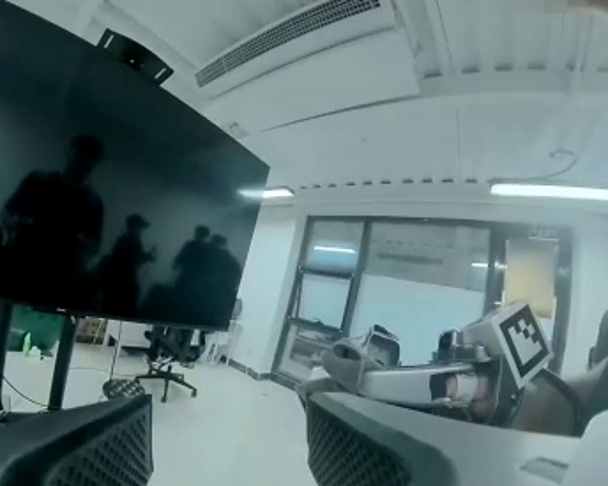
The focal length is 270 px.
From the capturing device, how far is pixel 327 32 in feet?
4.534

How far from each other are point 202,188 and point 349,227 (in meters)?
3.580

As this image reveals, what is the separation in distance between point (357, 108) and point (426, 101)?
514 mm

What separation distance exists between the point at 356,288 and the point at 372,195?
1342 mm

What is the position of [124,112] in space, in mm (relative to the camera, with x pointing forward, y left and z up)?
(602, 476, 384)

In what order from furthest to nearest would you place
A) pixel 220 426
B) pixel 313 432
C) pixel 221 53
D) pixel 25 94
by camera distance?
1. pixel 220 426
2. pixel 221 53
3. pixel 25 94
4. pixel 313 432

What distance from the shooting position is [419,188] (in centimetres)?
355.9

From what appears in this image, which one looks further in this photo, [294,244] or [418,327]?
[294,244]

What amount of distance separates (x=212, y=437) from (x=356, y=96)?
2818mm

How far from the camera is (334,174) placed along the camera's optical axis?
3711mm

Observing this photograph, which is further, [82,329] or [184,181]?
[82,329]

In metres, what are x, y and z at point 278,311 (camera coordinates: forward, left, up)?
(4.079, 0.376, -1.075)

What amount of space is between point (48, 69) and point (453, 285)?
4021mm

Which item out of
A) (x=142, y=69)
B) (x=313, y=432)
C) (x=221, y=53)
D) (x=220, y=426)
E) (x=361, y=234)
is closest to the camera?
(x=313, y=432)

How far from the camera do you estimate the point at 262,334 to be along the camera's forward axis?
3983mm

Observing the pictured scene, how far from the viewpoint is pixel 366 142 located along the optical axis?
2873mm

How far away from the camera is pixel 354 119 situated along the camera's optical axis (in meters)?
2.521

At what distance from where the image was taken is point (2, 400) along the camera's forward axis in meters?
0.347

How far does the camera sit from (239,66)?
1664 millimetres

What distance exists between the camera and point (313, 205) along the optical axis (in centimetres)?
444.5

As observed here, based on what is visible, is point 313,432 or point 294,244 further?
point 294,244

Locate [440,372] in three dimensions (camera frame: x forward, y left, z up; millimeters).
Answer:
(202, -116, -101)

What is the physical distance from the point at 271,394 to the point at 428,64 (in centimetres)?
379.7
